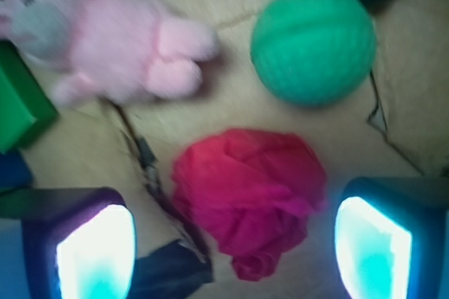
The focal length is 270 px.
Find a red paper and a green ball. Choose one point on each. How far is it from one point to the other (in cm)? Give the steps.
Red paper: at (250, 198), depth ≈ 6.7 cm
Green ball: at (313, 46), depth ≈ 7.3 cm
Difference in the image plane ≈ 4.4 cm
Depth difference = 7.3 - 6.7 = 0.6 cm
Straight-line distance = √(difference in the image plane² + depth difference²) = √(4.4² + 0.6²) = 4.4 cm
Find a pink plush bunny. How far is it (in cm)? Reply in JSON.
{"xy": [115, 35], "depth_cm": 8.8}
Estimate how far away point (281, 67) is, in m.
0.078
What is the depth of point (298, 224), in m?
0.089
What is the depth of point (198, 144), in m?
0.087
